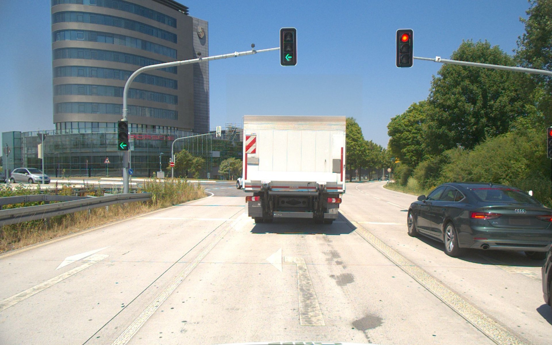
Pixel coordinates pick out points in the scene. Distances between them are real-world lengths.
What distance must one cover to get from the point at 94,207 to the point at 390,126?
56.3 meters

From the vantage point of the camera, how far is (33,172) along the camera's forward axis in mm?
45377

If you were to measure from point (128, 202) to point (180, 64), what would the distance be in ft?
18.1

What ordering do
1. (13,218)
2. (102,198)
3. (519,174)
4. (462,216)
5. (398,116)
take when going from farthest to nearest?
(398,116)
(519,174)
(102,198)
(13,218)
(462,216)

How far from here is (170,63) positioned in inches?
716

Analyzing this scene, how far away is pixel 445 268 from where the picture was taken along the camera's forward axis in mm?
7695

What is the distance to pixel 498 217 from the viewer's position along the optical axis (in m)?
8.17

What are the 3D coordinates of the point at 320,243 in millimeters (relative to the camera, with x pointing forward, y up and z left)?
(10204, -1546, -880)

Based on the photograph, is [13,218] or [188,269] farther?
[13,218]

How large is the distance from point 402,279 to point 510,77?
1812 centimetres

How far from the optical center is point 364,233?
1201cm

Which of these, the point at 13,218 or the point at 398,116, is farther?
the point at 398,116

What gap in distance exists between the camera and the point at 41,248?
9217 millimetres

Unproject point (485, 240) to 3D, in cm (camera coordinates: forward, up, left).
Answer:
(806, -117, -356)

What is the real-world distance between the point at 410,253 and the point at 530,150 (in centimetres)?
2235

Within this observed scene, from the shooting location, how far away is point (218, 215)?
53.5ft

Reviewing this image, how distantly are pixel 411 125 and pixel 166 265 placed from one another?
2400 inches

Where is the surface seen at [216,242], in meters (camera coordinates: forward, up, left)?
(10.09, -1.51, 1.38)

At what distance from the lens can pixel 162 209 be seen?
731 inches

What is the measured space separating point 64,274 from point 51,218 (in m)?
5.99

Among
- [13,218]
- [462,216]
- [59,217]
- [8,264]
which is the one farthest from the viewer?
[59,217]

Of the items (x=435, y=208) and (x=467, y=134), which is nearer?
(x=435, y=208)

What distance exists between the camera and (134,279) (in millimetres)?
6624
